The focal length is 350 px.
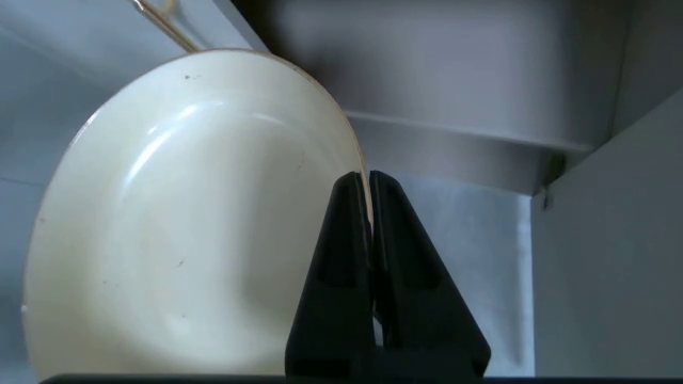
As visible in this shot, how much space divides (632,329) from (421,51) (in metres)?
0.412

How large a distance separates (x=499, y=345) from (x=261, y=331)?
773 mm

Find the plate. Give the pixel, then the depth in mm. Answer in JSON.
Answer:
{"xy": [192, 213], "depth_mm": 157}

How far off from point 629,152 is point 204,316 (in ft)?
1.235

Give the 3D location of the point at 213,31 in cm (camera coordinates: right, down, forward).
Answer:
(-12.3, -15.3, 33.5)

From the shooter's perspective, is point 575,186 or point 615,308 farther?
point 575,186

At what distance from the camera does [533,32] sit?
47.3 centimetres

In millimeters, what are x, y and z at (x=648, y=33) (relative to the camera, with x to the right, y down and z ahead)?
(295, -150, 335)

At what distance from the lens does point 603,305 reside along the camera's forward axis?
363 millimetres

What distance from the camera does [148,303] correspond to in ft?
0.499

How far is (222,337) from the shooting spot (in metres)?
0.146

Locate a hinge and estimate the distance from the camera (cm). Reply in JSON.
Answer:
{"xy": [550, 170], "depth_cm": 58.1}

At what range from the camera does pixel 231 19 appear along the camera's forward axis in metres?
0.334

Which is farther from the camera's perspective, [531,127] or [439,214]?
[439,214]

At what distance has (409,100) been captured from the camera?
1.647 ft

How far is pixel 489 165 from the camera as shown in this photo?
71.9cm

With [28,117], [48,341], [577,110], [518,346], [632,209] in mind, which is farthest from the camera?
[518,346]

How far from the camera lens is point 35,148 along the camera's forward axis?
57.9 centimetres

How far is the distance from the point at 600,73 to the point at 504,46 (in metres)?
0.121
